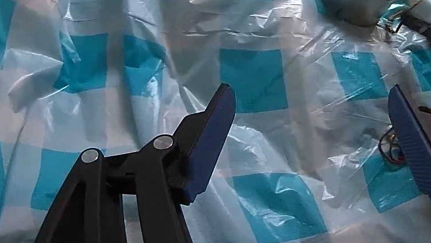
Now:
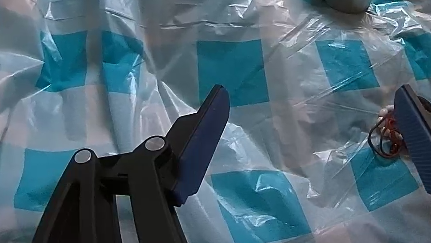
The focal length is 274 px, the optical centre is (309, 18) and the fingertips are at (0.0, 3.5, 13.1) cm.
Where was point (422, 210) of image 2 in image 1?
[428, 213]
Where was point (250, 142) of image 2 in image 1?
[268, 146]
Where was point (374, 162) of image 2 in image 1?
[384, 167]
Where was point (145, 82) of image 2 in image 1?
[167, 87]
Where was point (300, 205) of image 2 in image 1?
[316, 206]
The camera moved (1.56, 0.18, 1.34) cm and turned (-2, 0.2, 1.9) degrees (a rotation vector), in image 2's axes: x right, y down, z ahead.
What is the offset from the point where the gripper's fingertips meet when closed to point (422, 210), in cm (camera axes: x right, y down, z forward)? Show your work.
Same point in image 1: (428, 213)
Lens distortion: too large to triangulate
Depth by eye ~ 17.9 cm
Right of the camera ~ 9.8 cm
Down from the camera ~ 16.6 cm
Offset = (right, down, depth) - fingertips = (9.8, 16.6, 17.9) - (0.0, 3.5, 13.1) = (9.8, 13.1, 4.8) cm
Between the fingers? no
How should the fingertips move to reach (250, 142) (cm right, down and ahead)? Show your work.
Same point in image 1: (268, 146)
Lens distortion: too large to triangulate
Depth by eye ~ 18.7 cm
Right of the camera ~ -4.5 cm
Down from the camera ~ 9.3 cm
Offset = (right, down, depth) - fingertips = (-4.5, 9.3, 18.7) - (0.0, 3.5, 13.1) = (-4.5, 5.8, 5.6) cm
Between the fingers? no
